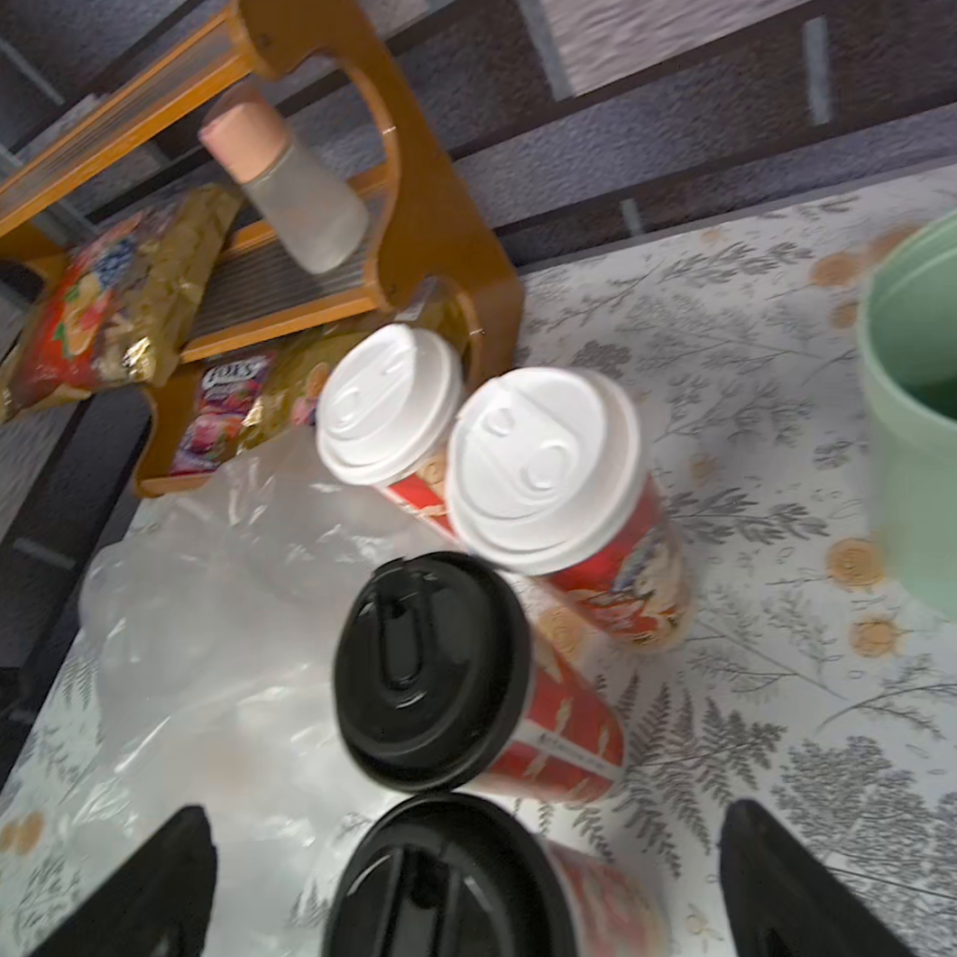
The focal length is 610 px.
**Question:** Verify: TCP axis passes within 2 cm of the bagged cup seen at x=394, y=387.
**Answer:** nope

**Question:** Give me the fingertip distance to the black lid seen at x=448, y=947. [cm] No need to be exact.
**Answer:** 3 cm

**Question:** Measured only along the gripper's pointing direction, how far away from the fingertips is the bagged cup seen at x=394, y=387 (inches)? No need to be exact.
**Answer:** 10 in

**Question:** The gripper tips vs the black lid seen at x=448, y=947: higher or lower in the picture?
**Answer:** higher

